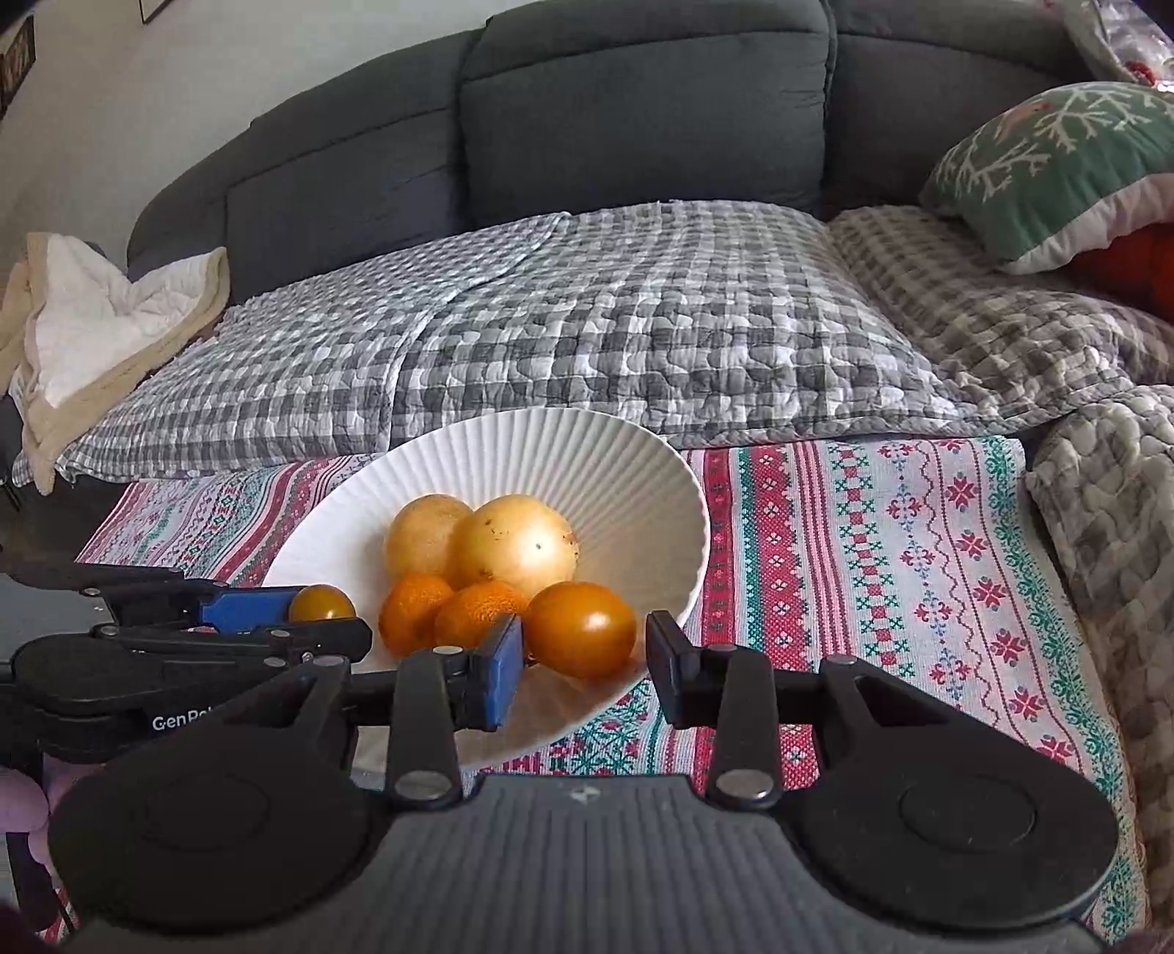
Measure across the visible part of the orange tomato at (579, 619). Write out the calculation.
Real size ~ 2.7 cm
Edge pixels: (576, 677), (582, 581)
Size in the image = sqrt((582 - 576)**2 + (677 - 581)**2) = 96 px
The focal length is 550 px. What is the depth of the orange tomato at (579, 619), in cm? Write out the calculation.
Distance = focal length * real size / size in the image = 550 * 2.7 / 96 = 15.5 cm
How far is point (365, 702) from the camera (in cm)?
8.5
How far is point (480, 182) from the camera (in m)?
0.770
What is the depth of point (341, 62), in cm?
83.8
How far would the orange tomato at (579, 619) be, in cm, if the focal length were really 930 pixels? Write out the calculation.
Distance = focal length * real size / size in the image = 930 * 2.7 / 96 = 26.2 cm
